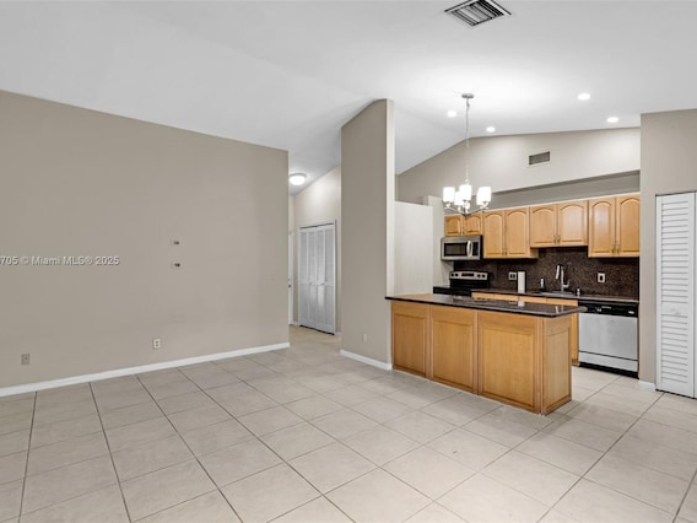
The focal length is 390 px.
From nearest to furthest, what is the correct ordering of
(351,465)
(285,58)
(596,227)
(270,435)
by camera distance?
(351,465) → (270,435) → (285,58) → (596,227)

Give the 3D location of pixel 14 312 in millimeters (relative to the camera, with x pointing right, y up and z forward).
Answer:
(-3514, -536, 4144)

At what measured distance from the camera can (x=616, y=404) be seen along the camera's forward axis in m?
3.76

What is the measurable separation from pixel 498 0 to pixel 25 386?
18.7ft

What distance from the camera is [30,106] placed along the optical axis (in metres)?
4.23

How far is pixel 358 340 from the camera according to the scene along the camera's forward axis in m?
5.54

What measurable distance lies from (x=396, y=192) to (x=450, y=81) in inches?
142

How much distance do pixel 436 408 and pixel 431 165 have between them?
186 inches

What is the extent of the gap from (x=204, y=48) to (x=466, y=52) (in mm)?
2543

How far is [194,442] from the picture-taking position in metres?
3.02

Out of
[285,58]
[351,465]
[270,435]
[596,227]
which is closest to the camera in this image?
[351,465]

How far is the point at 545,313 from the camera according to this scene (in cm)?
345

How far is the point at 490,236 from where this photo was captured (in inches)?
247

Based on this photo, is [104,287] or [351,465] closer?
[351,465]

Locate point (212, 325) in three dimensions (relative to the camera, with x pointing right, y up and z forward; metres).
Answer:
(-1.91, -0.91, 5.51)

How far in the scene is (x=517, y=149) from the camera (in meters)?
5.95

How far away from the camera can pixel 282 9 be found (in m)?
3.18

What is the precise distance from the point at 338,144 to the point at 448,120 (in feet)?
5.98

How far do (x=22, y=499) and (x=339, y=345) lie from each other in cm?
442

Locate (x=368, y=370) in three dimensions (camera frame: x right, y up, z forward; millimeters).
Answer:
(264, -1406, 5023)

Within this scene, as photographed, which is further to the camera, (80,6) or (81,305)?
(81,305)

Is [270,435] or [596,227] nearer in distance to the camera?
[270,435]

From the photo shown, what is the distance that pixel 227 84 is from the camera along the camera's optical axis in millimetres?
4480
